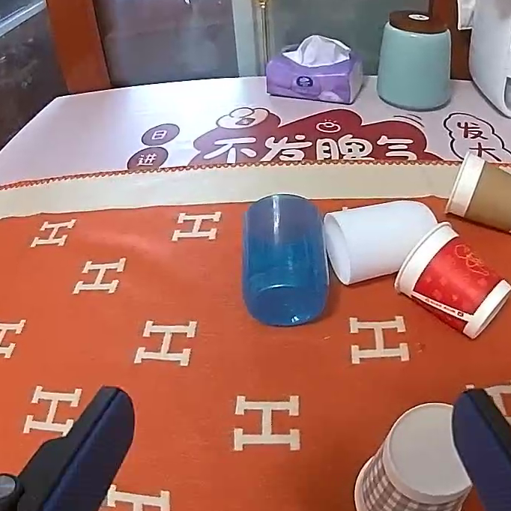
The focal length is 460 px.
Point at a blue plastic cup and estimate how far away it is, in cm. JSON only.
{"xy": [283, 261], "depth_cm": 36.4}
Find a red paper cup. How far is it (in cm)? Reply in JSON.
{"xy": [452, 279], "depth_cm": 34.5}
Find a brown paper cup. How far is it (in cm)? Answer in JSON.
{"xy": [493, 195], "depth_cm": 43.0}
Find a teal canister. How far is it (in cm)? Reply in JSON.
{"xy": [414, 61], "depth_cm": 61.4}
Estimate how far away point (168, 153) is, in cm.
60.0
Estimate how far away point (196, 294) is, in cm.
41.5
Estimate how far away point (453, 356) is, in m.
0.356
